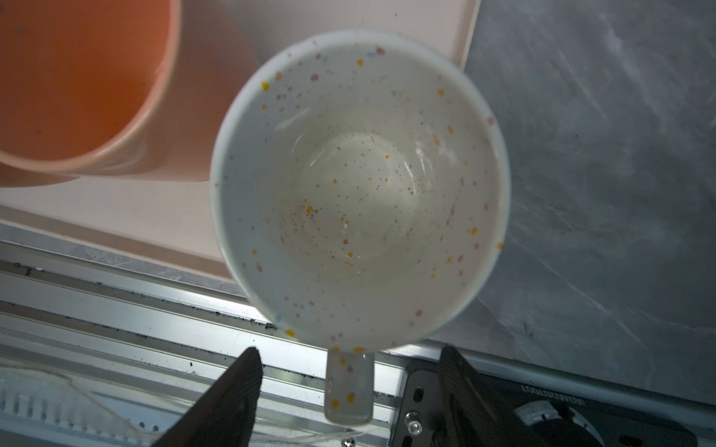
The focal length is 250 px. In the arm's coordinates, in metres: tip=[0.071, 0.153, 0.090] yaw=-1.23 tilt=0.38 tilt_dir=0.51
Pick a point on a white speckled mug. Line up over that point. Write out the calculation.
White speckled mug: at (361, 170)
Where the gripper would land: (346, 360)
Error right in the picture ≈ 0.005 m
Error up in the picture ≈ 0.073 m
Picture right, in the arm's axes = (cos(yaw), sin(yaw)) = (cos(-1.23), sin(-1.23)) = (0.334, -0.942)
Picture up, in the arm's axes = (-sin(yaw), cos(yaw)) = (0.942, 0.334)
Move = error right * picture right + error up * picture up = 0.005 * (0.334, -0.942) + 0.073 * (0.942, 0.334) = (0.070, 0.020) m
New position = tip + move = (0.071, 0.153) + (0.070, 0.020) = (0.141, 0.173) m
Length of the move = sqrt(0.070^2 + 0.020^2) = 0.073 m
Lined up before the move (within 0.02 m)? 0.073 >= 0.02, so no
